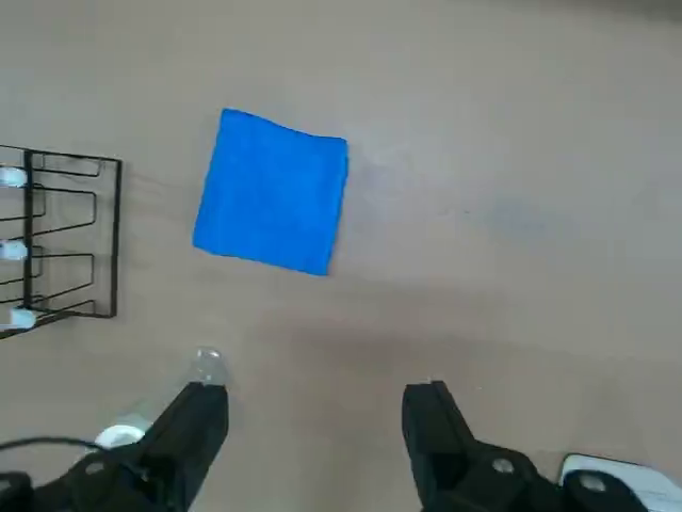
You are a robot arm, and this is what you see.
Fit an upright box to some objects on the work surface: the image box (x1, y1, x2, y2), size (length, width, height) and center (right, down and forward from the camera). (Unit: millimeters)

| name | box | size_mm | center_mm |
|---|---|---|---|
| blue cloth | [194, 109, 347, 275] | [186, 184, 35] | [-89, -81, 557] |

